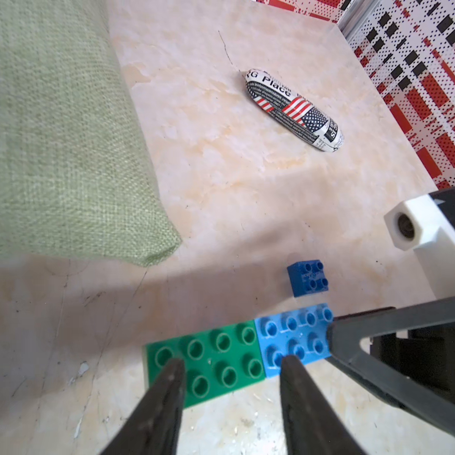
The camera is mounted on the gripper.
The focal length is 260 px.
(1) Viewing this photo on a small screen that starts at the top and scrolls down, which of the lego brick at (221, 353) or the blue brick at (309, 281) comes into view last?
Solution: The lego brick.
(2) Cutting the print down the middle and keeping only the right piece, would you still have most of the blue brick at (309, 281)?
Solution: Yes.
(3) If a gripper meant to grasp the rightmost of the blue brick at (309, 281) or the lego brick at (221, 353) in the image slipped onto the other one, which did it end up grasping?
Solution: The lego brick.
